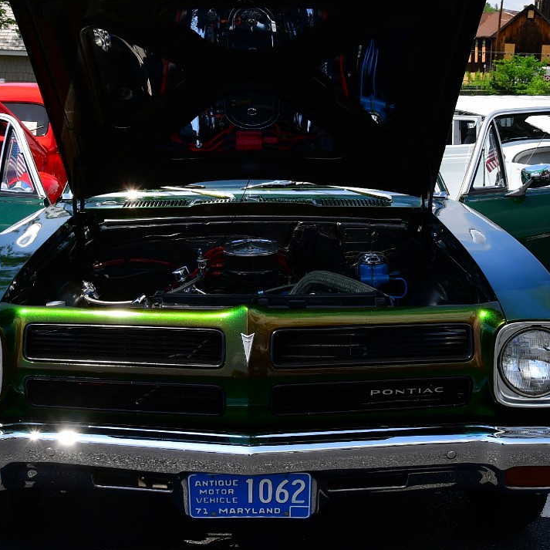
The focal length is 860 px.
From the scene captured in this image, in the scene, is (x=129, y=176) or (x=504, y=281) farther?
(x=129, y=176)

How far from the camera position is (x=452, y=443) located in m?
2.60

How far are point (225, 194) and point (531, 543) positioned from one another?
202 centimetres

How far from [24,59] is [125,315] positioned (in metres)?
36.3

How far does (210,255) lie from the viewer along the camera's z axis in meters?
3.81

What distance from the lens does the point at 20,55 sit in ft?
118

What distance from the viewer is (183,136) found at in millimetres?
3897

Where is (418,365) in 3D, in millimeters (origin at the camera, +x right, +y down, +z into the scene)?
(434, 272, 2636)

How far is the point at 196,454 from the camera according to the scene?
2.53 metres

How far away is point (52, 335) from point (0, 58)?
36949 millimetres

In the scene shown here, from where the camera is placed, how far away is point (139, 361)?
262 cm

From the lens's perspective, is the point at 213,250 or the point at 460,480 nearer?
the point at 460,480

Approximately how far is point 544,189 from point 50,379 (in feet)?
9.54

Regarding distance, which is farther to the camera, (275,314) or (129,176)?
(129,176)

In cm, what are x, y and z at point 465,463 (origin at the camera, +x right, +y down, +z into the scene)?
(57, 57, 263)

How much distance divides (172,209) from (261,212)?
416 mm

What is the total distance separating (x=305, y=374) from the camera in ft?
8.56

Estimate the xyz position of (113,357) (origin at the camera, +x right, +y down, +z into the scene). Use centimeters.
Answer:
(-49, 25, 262)

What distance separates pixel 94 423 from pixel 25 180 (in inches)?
127

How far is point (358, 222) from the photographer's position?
3954 mm

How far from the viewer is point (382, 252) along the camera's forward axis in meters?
3.82
